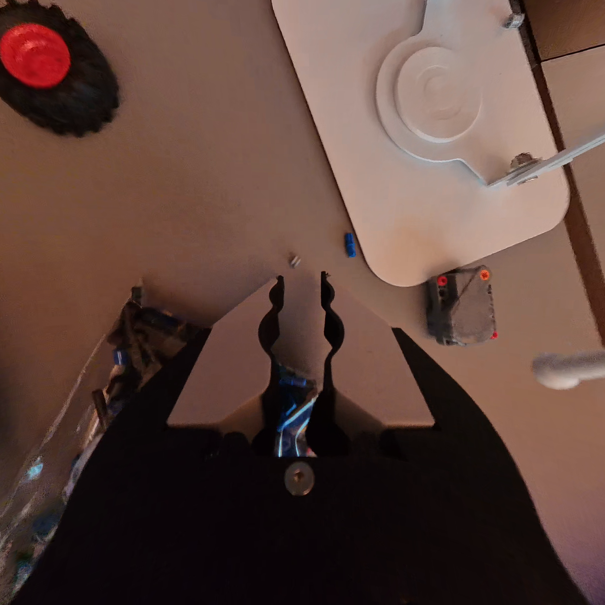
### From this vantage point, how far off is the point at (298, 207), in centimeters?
17.1 cm

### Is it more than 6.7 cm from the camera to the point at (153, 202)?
yes

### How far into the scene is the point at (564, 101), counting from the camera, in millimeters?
196 mm

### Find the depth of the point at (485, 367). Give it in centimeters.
18.8 cm

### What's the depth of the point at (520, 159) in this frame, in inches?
6.4 in

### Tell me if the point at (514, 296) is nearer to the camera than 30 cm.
yes

